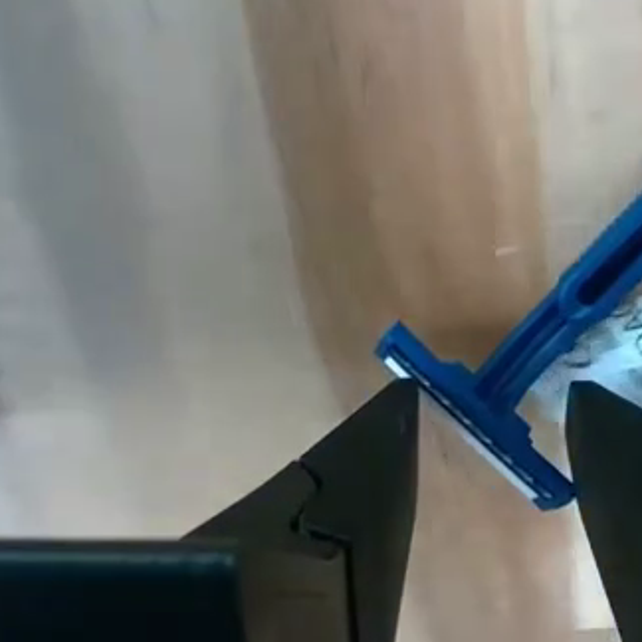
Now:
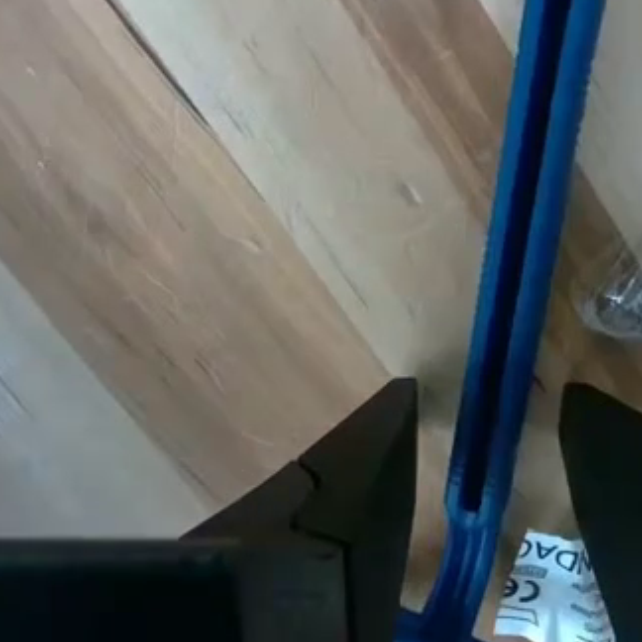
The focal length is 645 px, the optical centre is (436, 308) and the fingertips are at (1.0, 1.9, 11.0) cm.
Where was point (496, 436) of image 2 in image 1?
[641, 258]
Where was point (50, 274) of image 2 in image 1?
out of view
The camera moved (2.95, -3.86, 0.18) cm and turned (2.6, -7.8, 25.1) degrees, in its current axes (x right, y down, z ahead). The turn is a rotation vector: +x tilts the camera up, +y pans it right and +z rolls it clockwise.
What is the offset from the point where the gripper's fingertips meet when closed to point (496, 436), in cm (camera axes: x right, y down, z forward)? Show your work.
Match in image 1: (641, 258)
Lens distortion: small
Corrected for the turn = (641, 258) rotated by (-2.6, 7.8, -25.1) degrees = (701, 179)
Shift in y = 179 - 436 = -257 px
Pixels from centre = 179 - 308 = -129 px
Depth = (focal length · move down - pixels from centre · move ahead) / shift = (645 · (-3.86) - (-129) · 0.18) / (-257) = (-2489.7 - (-23.22)) / (-257) = -2466.48 / (-257) = 9.6 cm
Right of the camera = (x - centre x) · depth / focal length = (496 - 436) · 9.6 / 645 = 0.9 cm
Down from the camera = (y - centre y) · depth / focal length = (436 - 308) · 9.6 / 645 = 1.9 cm
Offset = (right, down, depth) - fingertips = (0.9, 1.9, 9.6) - (1.0, 1.9, 11.0) = (-0.1, 0.0, -1.4) cm
If I closed now, would that point be between the fingertips? yes
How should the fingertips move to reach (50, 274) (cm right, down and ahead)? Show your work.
Match in image 1: out of view, so can't triangulate
Depth by eye ≈ 10.0 cm
Right of the camera = (x - centre x) · depth / focal length = (50 - 436) · 10.0 / 645 = -6.0 cm
Down from the camera = (y - centre y) · depth / focal length = (274 - 308) · 10.0 / 645 = -0.5 cm
Offset = (right, down, depth) - fingertips = (-6.0, -0.5, 10.0) - (1.0, 1.9, 11.0) = (-7.0, -2.4, -1.0) cm
If I closed now, would that point be between the fingertips? no
